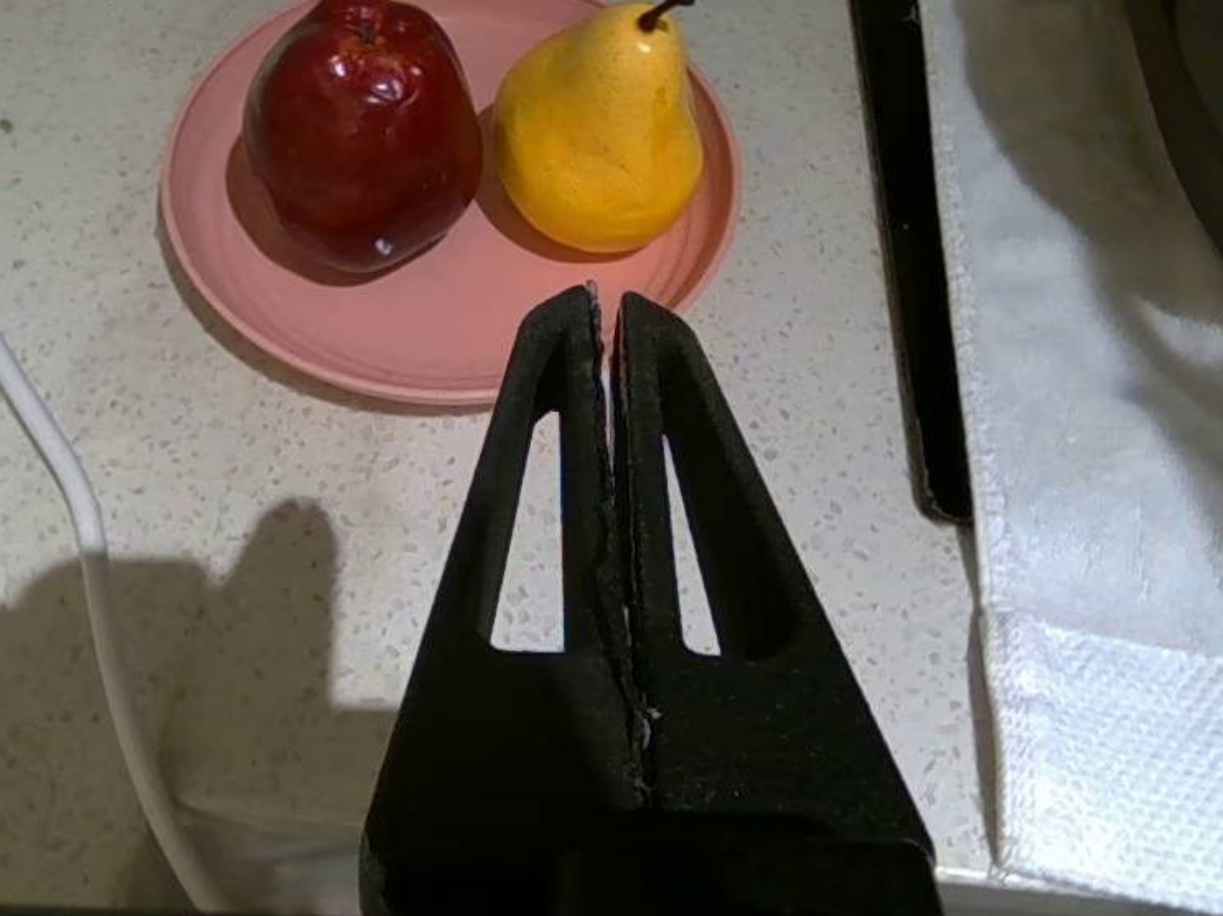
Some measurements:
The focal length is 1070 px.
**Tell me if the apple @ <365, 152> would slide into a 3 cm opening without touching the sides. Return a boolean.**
false

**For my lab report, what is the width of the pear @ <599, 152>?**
about 6.1 cm

